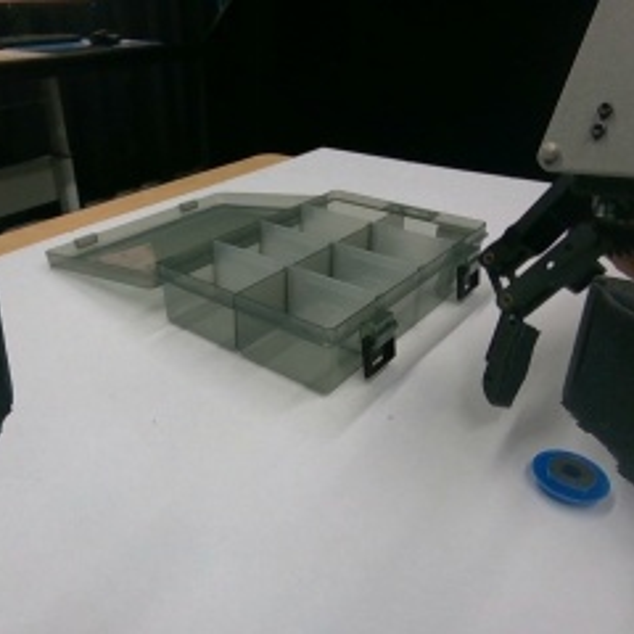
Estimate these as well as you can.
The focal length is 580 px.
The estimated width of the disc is three centimetres.
